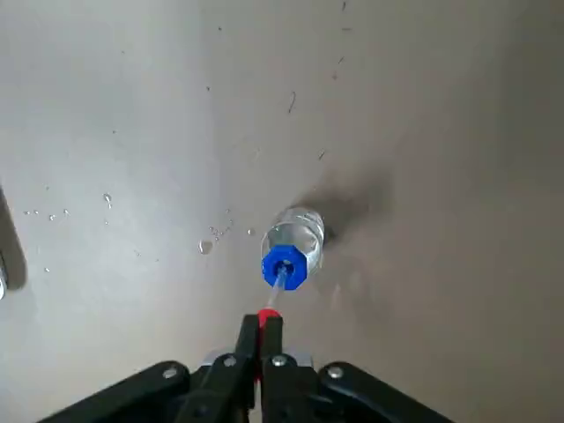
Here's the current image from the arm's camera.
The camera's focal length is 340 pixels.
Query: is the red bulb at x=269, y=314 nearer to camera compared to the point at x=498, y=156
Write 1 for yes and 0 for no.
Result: 1
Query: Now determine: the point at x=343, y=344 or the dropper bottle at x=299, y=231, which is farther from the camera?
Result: the point at x=343, y=344
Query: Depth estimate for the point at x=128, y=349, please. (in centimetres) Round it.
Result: about 43 centimetres
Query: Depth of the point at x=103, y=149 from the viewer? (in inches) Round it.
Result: about 15 inches
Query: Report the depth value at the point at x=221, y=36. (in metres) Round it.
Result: about 0.33 metres
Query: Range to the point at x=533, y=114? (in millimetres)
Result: about 310 millimetres
